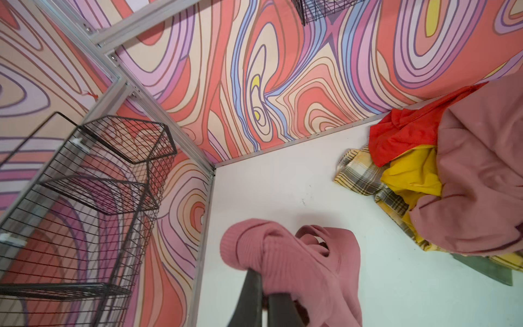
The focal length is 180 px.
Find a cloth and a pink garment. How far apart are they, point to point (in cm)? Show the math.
Cloth: at (407, 128), depth: about 42.9 cm
Pink garment: at (471, 221), depth: about 30.7 cm
Difference in the image plane: about 16.7 cm
Depth difference = 42.9 - 30.7 = 12.2 cm
Straight-line distance = sqrt(difference in the image plane^2 + depth difference^2) = sqrt(16.7^2 + 12.2^2) = 20.7 cm
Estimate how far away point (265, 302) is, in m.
0.065
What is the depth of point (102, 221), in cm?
36.1
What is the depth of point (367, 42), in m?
0.460
